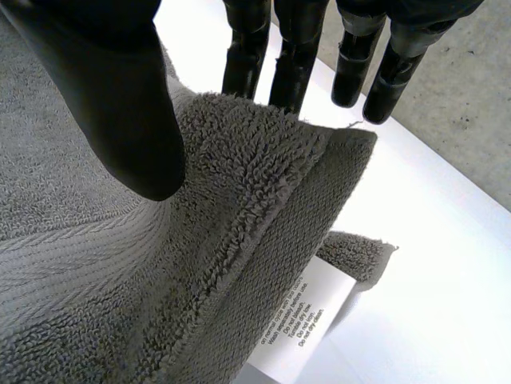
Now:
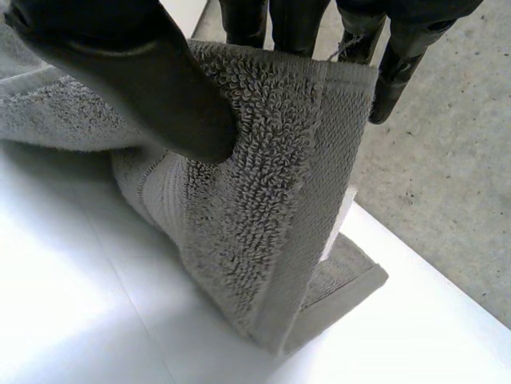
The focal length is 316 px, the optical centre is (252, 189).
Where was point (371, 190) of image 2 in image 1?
[423, 115]
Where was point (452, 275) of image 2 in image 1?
[500, 197]
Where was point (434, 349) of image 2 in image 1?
[478, 264]
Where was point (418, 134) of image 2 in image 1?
[482, 53]
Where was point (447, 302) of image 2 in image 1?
[493, 222]
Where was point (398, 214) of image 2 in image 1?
[449, 139]
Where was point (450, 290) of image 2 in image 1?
[497, 212]
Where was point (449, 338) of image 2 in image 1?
[492, 255]
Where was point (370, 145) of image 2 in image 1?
[425, 67]
